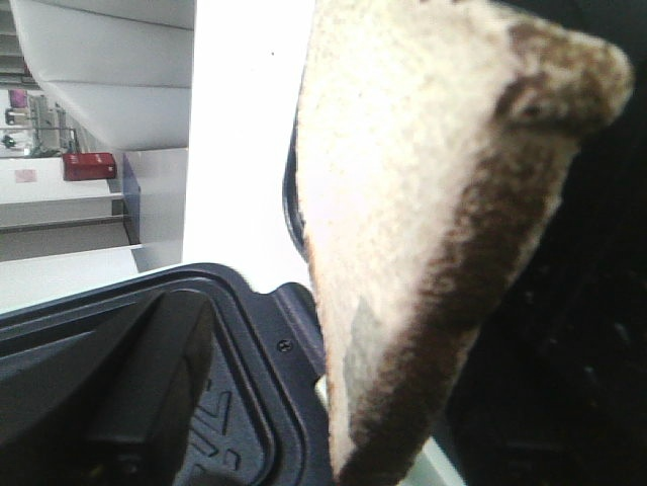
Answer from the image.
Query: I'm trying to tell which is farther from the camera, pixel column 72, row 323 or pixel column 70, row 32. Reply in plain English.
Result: pixel column 70, row 32
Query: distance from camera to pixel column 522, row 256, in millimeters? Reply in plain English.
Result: Approximately 64 millimeters.
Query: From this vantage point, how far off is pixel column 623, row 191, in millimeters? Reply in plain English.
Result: Its depth is about 105 millimeters.
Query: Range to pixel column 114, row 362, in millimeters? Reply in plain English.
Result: 84 millimeters.
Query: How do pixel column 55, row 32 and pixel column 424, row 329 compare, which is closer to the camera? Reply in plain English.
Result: Closer: pixel column 424, row 329
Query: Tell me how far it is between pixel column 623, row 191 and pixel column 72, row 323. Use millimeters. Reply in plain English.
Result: Around 202 millimeters.
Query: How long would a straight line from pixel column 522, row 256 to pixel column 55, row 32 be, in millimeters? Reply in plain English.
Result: Straight line: 1148 millimeters.
